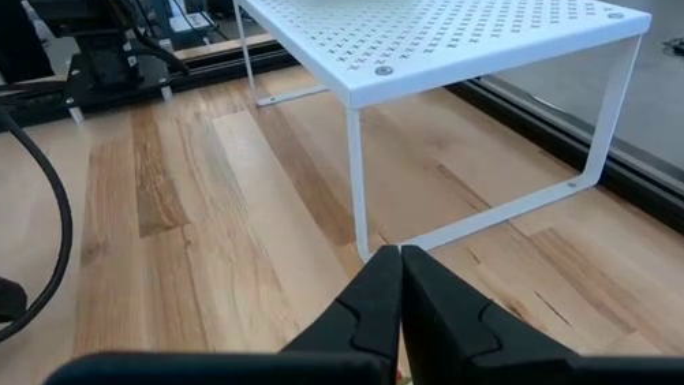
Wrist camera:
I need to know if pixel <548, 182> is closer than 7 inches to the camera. Nope.
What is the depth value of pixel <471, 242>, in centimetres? I'd estimate 31.9 centimetres.
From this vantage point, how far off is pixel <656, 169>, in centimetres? Maybe 33.3 centimetres.
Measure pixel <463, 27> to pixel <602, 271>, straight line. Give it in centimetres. 18.6 centimetres
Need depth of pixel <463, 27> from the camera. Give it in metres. Approximately 0.288 metres.
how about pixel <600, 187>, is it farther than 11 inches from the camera Yep.
